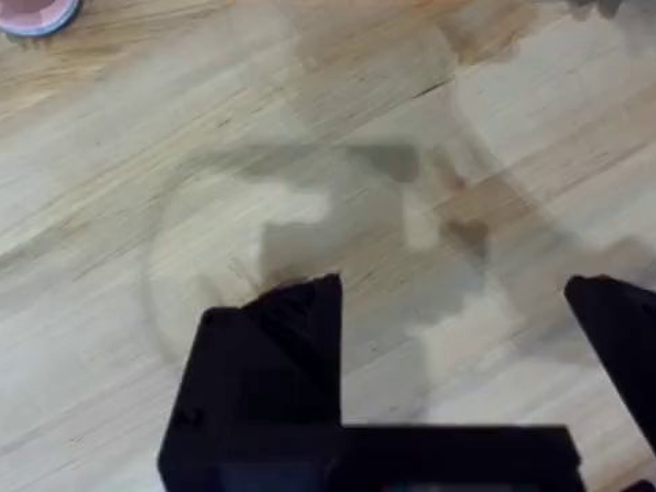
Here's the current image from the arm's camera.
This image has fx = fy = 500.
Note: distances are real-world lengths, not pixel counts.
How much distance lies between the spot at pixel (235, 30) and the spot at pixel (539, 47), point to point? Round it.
0.26m
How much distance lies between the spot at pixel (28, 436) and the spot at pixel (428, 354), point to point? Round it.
0.34m
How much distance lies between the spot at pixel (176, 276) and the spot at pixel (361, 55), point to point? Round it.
0.24m
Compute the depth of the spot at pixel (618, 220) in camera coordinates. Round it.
0.44m
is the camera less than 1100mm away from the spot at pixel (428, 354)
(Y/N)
Y
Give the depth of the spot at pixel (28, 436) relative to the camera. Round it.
0.42m
